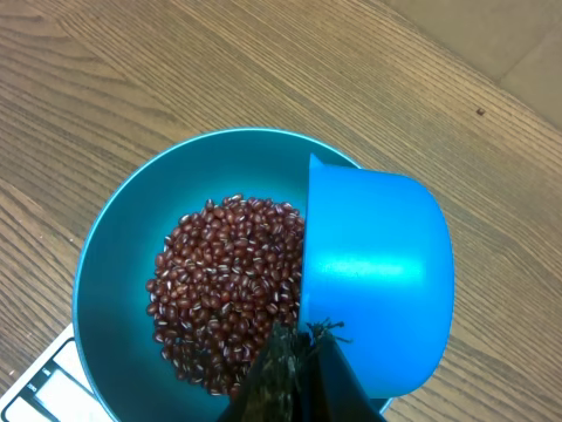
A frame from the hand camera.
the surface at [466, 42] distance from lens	378 millimeters
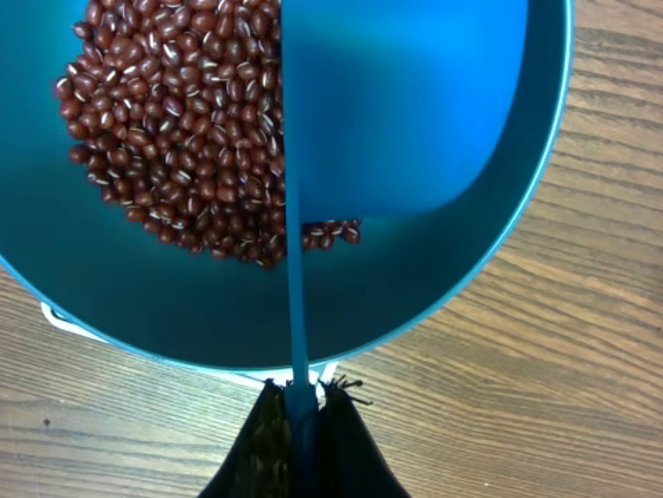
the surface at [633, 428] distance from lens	267 millimeters
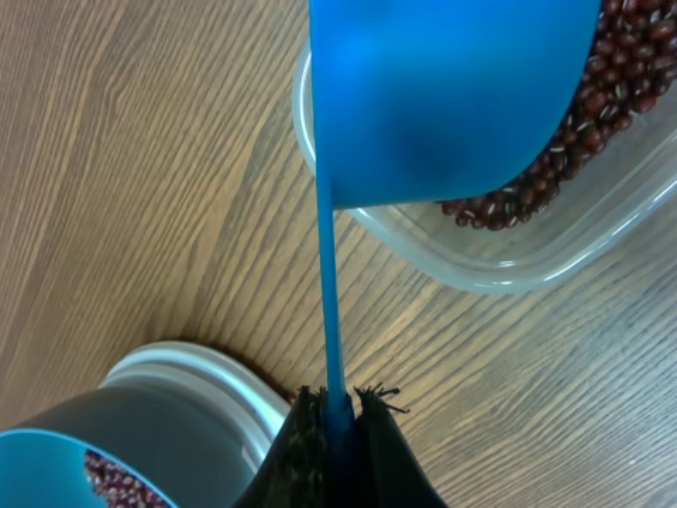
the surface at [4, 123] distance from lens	296 millimeters
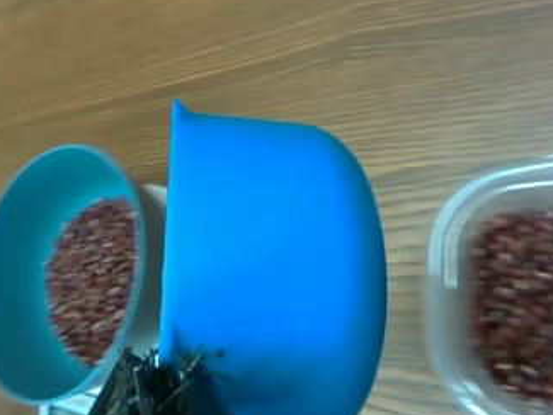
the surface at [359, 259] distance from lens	114 millimeters
